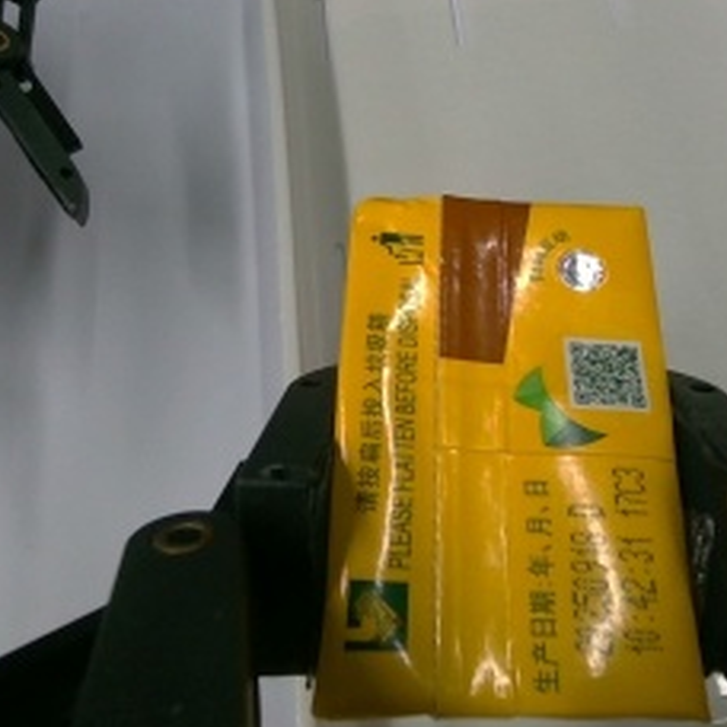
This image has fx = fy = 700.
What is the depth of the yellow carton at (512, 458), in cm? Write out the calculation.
Real size ≈ 3.9 cm
Edges: (338, 457), (669, 459)
Apparent size = sqrt((669 - 338)^2 + (459 - 457)^2) = 331 px
Distance from the camera = focal length * real size / apparent size = 700 * 3.9 / 331 = 8.2 cm
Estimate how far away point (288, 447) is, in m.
0.08
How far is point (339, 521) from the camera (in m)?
0.08
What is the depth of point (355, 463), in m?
0.08
